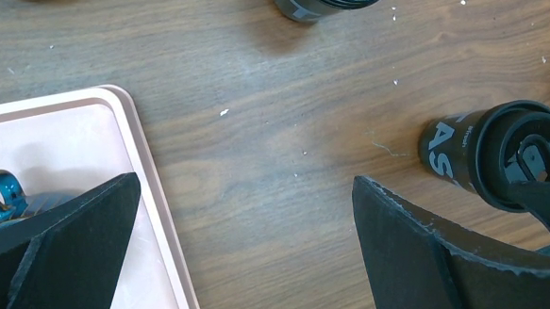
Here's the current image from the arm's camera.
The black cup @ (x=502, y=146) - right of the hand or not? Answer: yes
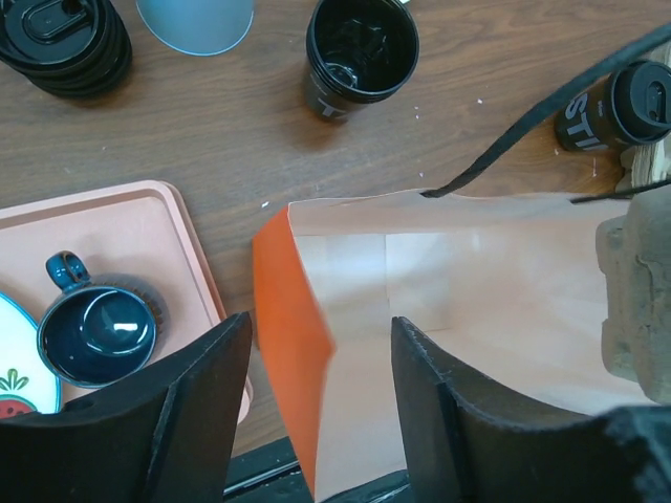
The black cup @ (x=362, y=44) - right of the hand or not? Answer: yes
